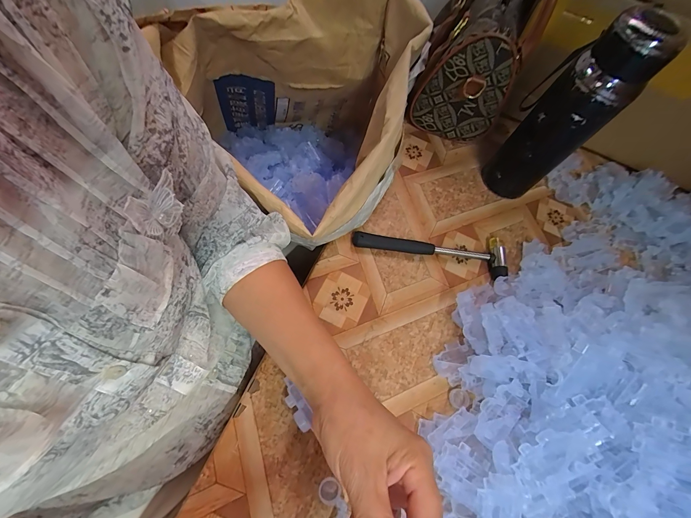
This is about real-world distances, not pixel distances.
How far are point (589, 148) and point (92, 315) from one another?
74.3 centimetres

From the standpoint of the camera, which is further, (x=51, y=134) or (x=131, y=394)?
(x=131, y=394)

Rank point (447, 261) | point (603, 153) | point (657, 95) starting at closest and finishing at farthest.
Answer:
1. point (447, 261)
2. point (657, 95)
3. point (603, 153)

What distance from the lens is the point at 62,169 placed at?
15.0cm

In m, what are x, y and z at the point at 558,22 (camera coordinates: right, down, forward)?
(0.309, -0.343, 0.441)

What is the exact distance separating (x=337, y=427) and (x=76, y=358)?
6.52 inches

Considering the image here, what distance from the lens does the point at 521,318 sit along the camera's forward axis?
0.328 m

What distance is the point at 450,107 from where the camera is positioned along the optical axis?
0.458 meters

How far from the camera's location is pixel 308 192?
2.077ft

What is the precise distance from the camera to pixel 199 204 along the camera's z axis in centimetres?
24.7

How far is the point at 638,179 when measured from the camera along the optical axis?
49.2cm

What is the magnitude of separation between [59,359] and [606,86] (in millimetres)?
518

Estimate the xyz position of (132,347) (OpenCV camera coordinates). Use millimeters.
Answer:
(-143, 59, 205)

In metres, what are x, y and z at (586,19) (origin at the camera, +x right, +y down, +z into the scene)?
(0.339, -0.336, 0.427)

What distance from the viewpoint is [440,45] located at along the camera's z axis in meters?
0.456

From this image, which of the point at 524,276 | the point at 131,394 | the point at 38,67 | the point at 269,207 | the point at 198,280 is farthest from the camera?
the point at 524,276

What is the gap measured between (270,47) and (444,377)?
0.603 meters

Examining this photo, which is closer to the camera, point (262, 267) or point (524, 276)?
point (262, 267)

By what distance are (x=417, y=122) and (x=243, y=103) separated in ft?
1.458

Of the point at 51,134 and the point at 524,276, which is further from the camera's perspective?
the point at 524,276

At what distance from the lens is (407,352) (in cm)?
35.5

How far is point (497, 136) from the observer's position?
55.2cm

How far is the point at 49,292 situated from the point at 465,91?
1.602 ft
